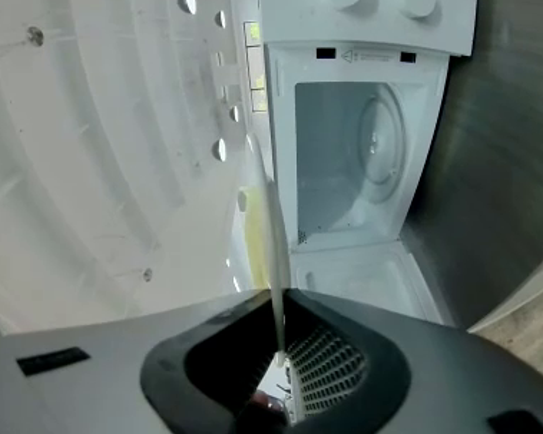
- Need depth of the spot at pixel 108,168 from the camera. Report lengths in m. Just the number.
= 3.19
- The spot at pixel 86,165 is how far from the spot at pixel 112,174? Report lengths in m. Just the number.
= 0.57
- Ranking the spot at pixel 129,189 and the spot at pixel 109,162 by distance from the camera, which comes out farther?
= spot at pixel 129,189
- Which has more distance from the camera: the spot at pixel 86,165 or the spot at pixel 112,174?
= spot at pixel 112,174
